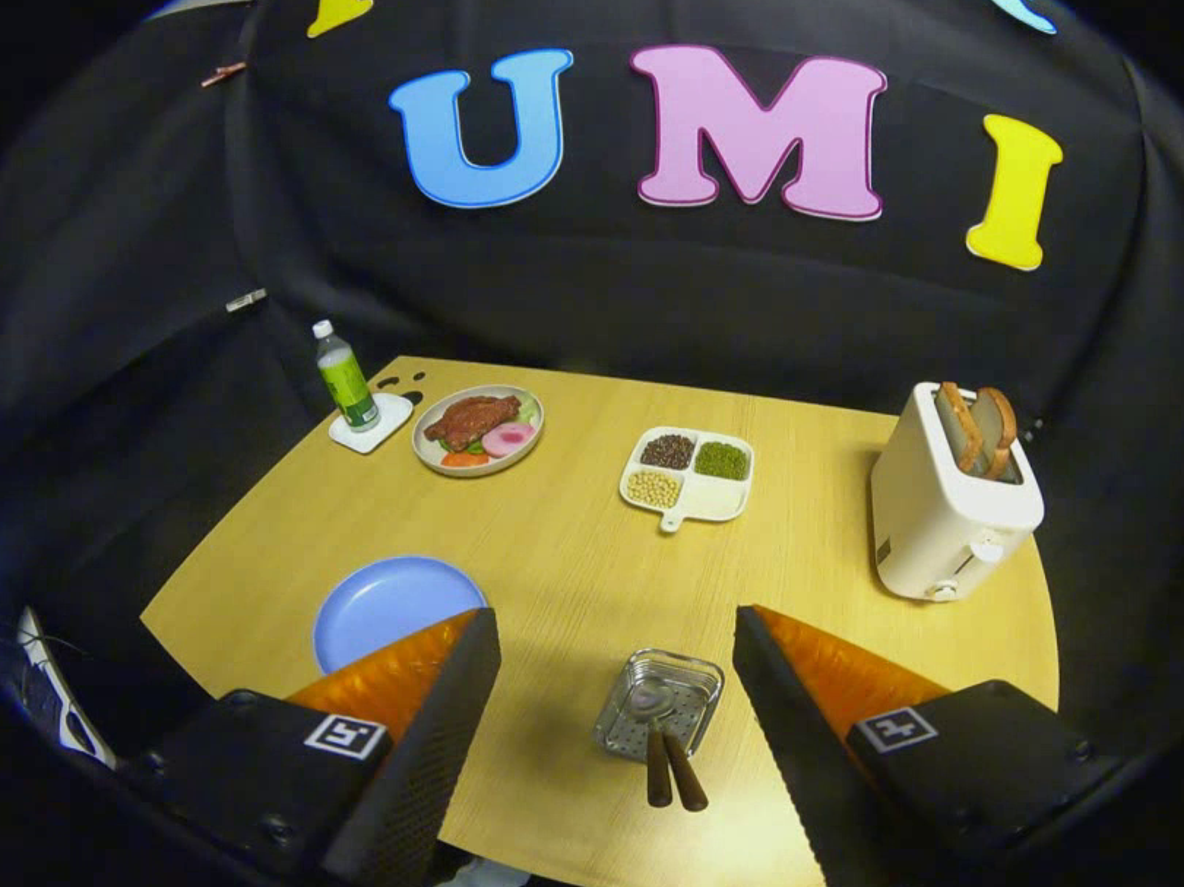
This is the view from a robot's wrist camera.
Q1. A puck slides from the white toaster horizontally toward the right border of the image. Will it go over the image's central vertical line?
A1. no

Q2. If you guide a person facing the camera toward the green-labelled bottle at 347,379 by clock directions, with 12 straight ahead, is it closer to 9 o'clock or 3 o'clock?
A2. 3 o'clock

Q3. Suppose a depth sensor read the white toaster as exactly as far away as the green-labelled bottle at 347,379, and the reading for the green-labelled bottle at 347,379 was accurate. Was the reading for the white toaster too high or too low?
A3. too high

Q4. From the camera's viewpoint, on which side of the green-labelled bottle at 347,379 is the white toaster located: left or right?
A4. right

